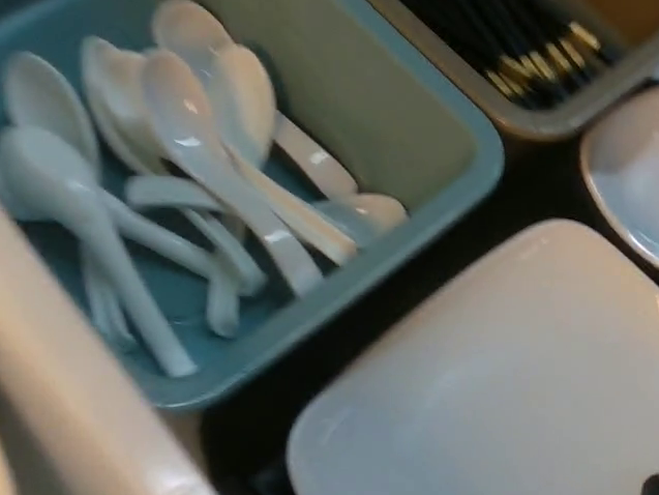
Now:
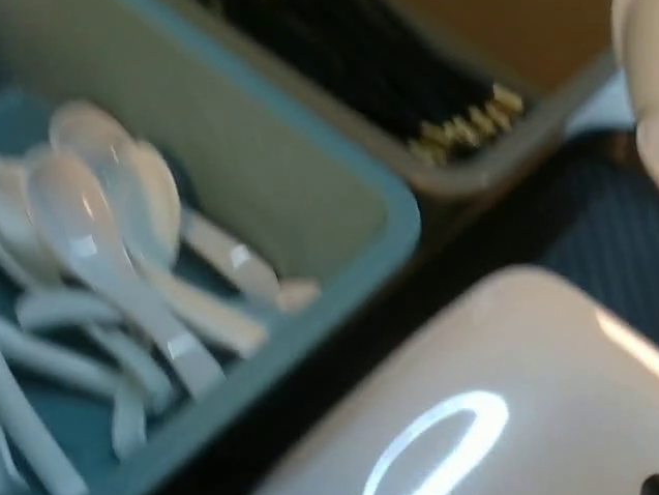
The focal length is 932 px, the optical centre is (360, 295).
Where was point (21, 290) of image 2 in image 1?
[130, 170]
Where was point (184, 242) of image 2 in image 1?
[274, 144]
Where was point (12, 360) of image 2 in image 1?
[123, 234]
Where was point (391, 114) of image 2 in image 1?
[471, 38]
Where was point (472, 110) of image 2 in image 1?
[549, 45]
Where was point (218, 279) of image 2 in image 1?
[302, 179]
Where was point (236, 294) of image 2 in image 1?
[321, 198]
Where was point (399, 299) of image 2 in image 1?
[464, 221]
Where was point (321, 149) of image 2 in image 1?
[419, 78]
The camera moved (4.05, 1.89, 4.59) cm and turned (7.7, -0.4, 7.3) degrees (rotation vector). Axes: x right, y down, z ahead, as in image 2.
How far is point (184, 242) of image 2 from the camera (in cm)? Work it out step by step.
Match in image 1: (274, 144)
Lens distortion: small
Without the rotation = (274, 144) rotated by (-7.7, 0.4, -7.3) degrees = (271, 282)
Shift in x = 271 - 184 = 87 px
Pixels from centre = 271 - 360 = -89 px
Depth = (focal length × move right - pixels from centre × move ahead) / shift = (932 × 4.05 - (-89) × 4.59) / 87 = (3774.6 - (-408.51)) / 87 = 4183.11 / 87 = 48.1 cm
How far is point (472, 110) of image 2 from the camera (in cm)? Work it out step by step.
Match in image 1: (549, 45)
Lens distortion: small
Without the rotation = (549, 45) rotated by (-7.7, 0.4, -7.3) degrees = (526, 153)
Shift in x = 526 - 472 = 54 px
Pixels from centre = 526 - 360 = 166 px
Depth = (focal length × move right - pixels from centre × move ahead) / shift = (932 × 4.05 - 166 × 4.59) / 54 = (3774.6 - 761.94) / 54 = 3012.66 / 54 = 55.8 cm
